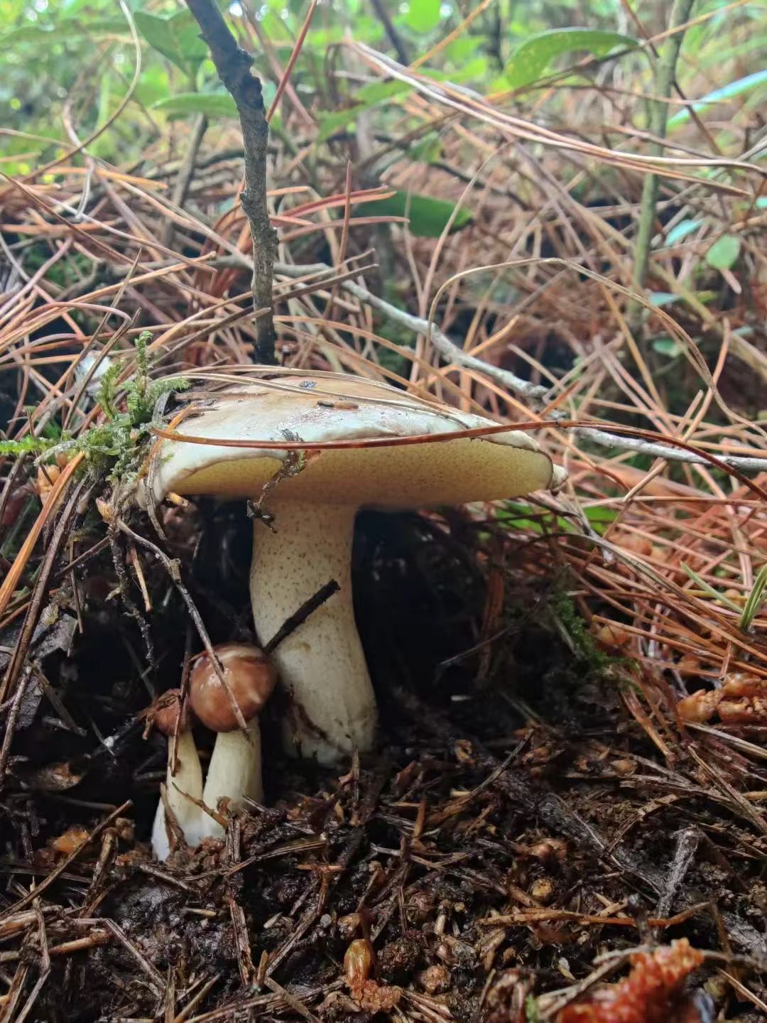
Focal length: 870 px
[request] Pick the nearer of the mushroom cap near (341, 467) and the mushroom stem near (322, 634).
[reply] mushroom cap
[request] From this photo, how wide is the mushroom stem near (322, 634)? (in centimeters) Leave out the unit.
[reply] 2.3
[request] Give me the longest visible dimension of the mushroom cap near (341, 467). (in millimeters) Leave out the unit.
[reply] 80
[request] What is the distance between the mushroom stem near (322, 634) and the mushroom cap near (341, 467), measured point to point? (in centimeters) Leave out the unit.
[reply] 5.3
